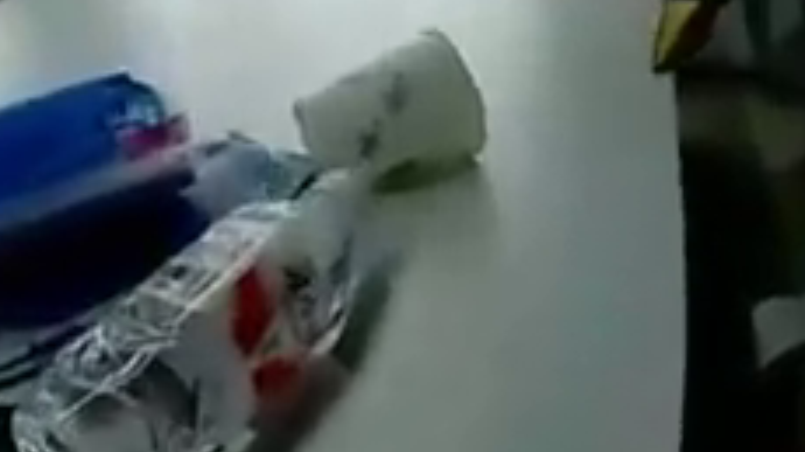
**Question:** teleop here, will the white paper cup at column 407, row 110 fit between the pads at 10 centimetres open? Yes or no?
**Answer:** yes

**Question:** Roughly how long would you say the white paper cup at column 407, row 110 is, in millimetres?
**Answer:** 86 millimetres

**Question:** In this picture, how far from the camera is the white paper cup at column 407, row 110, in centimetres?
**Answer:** 36.4 centimetres

